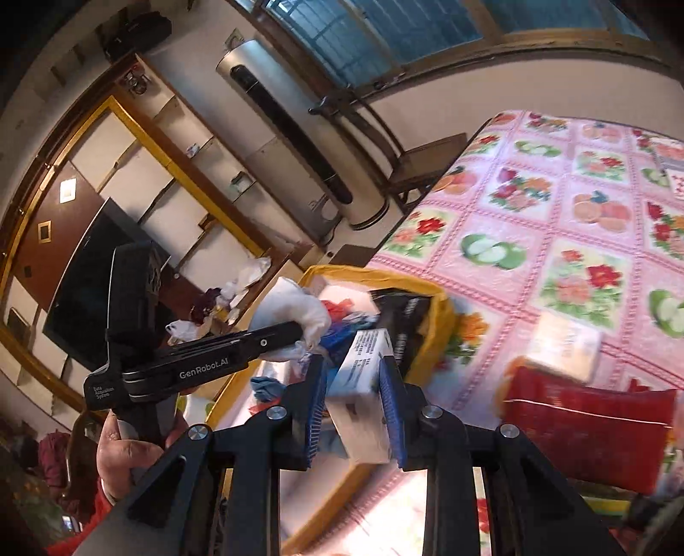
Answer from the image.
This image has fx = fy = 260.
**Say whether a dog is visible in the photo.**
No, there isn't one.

**Not the pixel distance, the real one: how far is the white cloth at (294, 307) from the spot at (349, 415)?**
Approximately 131mm

**Is it the case that the white cloth at (294, 307) is closer to the camera than the point at (364, 406)? (Y/N)**
N

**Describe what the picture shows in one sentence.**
A gripper holds a small white box near a yellow-edged container of assorted items on a table with a fruit-and-flower patterned cloth, while another handheld device is held at the left in a living room.

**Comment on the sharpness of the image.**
Somewhat soft, with some blur.

